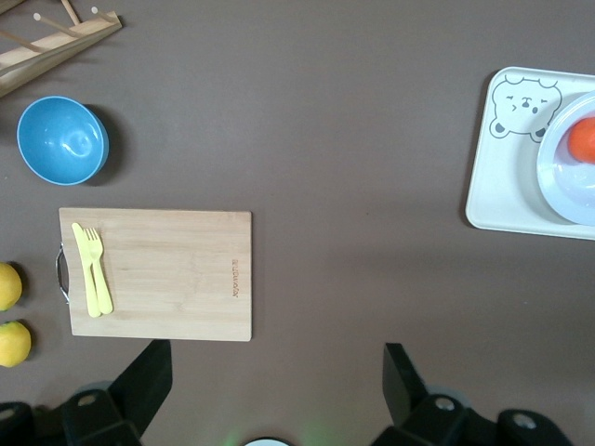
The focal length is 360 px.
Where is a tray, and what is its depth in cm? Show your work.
Location: (525, 98)
Opposite edges: (529, 232), (545, 70)
Span in pixels = √((545 - 529)² + (232 - 70)²) = 163 px
Real span ≈ 26.8 cm
Distance = focal length · real span / span in pixels = 360 · 26.8 / 163 = 59.2 cm
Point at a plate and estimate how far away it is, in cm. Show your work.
Location: (567, 178)
Opposite edges: (566, 108), (566, 217)
Span in pixels = 217 - 108 = 109 px
Real span ≈ 18.4 cm
Distance = focal length · real span / span in pixels = 360 · 18.4 / 109 = 60.8 cm
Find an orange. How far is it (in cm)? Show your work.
Location: (581, 138)
Opposite edges: (581, 120), (581, 161)
Span in pixels = 161 - 120 = 41 px
Real span ≈ 6.5 cm
Distance = focal length · real span / span in pixels = 360 · 6.5 / 41 = 57.1 cm
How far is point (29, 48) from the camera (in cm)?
52.2
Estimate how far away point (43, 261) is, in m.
0.642
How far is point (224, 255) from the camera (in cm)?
62.7
